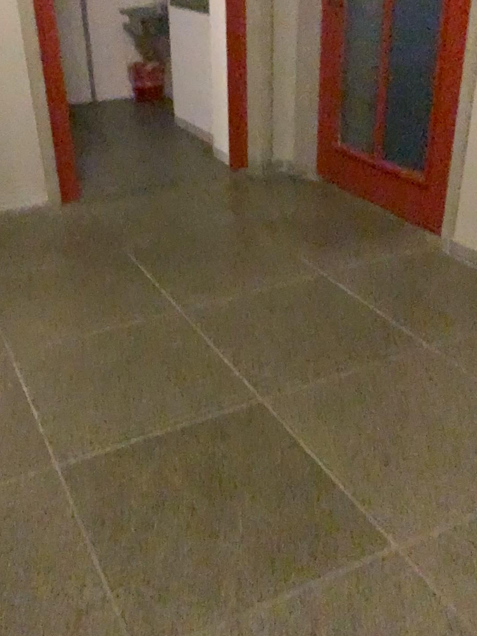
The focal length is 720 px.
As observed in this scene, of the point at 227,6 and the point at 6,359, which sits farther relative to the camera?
the point at 227,6

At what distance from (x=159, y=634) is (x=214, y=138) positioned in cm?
342

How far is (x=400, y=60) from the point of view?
3.44m

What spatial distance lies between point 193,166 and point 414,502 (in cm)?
300

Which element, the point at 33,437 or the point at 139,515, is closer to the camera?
the point at 139,515

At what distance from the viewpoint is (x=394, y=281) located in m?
3.02

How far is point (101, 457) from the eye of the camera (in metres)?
2.10

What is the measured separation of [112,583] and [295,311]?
4.56 feet

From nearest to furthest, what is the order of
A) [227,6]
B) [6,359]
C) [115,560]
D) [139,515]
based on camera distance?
1. [115,560]
2. [139,515]
3. [6,359]
4. [227,6]

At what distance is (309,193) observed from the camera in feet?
13.2

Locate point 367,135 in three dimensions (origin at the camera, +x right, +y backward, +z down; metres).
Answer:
(0.67, -3.80, -0.96)

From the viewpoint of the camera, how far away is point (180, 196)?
3.99m

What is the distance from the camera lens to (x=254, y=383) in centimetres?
242

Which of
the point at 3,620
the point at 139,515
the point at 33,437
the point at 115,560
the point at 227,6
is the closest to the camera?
the point at 3,620

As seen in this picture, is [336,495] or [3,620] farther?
[336,495]

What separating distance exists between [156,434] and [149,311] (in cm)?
76

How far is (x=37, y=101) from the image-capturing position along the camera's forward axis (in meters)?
3.64

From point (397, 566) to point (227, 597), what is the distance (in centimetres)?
41

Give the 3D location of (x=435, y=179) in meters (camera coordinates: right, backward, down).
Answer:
(0.89, -3.31, -0.63)

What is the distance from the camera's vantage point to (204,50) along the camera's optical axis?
14.7ft

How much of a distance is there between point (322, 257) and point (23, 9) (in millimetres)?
1858

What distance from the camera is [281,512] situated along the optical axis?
6.24 ft

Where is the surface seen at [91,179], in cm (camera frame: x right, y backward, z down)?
(-88, -428, -83)
